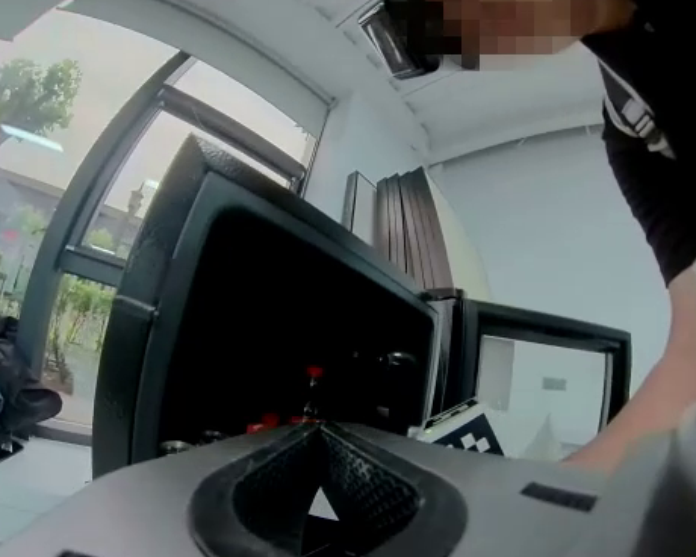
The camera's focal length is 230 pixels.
**Which is farther from the spot the photo was taken from, pixel (495, 147) or pixel (218, 156)? Format: JSON**
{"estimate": "pixel (495, 147)"}

**Farther one, pixel (454, 149) or pixel (118, 374)? Format: JSON**
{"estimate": "pixel (454, 149)"}

**What is the true 3D distance from pixel (397, 167) to pixel (218, 156) in m? Format: JSON**
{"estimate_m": 1.64}

